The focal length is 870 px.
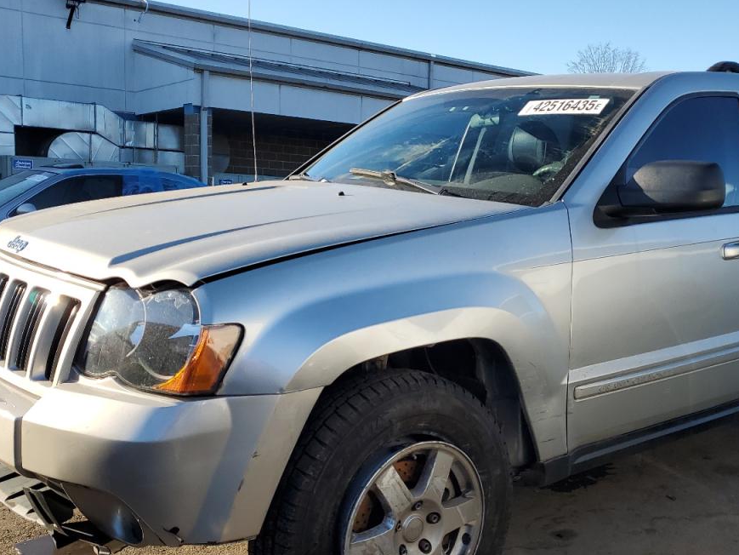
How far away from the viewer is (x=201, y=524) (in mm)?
2256

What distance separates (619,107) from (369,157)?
1141 mm

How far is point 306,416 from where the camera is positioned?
2352mm

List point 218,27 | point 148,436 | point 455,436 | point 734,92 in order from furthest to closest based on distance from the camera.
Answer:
point 218,27, point 734,92, point 455,436, point 148,436

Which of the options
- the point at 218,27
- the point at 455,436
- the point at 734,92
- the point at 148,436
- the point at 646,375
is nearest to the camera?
the point at 148,436

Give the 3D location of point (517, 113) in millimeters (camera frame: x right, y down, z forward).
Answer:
(607, -670, 3553)

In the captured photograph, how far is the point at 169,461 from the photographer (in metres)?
2.17

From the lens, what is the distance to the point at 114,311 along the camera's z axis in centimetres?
240

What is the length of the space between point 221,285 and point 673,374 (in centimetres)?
189

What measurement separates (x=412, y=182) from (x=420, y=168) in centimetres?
16

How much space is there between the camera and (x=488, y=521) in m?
2.79

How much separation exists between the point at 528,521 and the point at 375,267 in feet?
5.53

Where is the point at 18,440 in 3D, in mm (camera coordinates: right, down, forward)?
(-928, 433, 2370)

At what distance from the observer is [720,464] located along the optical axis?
172 inches

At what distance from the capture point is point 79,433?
7.30 ft

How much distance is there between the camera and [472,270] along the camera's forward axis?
2687mm

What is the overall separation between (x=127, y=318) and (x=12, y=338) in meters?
0.52

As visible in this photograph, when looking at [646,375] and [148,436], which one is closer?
[148,436]

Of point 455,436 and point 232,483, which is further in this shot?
point 455,436

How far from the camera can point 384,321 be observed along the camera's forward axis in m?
2.46

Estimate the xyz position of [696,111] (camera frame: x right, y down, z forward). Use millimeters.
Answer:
(1365, -692, 3562)

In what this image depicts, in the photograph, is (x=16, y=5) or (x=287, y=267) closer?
(x=287, y=267)

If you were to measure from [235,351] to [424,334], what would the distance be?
0.59 metres
